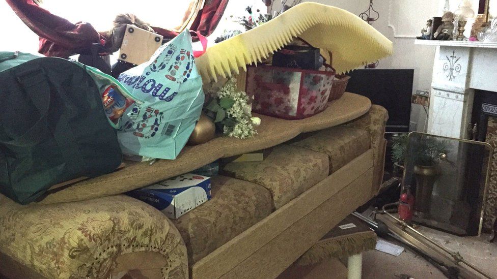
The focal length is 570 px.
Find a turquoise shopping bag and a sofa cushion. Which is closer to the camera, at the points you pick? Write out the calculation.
Turquoise shopping bag: pixel (162, 102), depth ~ 188.8 cm
Sofa cushion: pixel (282, 172), depth ~ 228.0 cm
Depths: 188.8 < 228.0
Closer to the camera: turquoise shopping bag
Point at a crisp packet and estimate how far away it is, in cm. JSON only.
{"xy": [114, 103], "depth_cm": 180.1}
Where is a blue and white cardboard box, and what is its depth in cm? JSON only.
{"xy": [176, 194], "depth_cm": 188.6}
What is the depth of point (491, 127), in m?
3.630
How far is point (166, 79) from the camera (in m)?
1.906
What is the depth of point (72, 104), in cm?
166.5
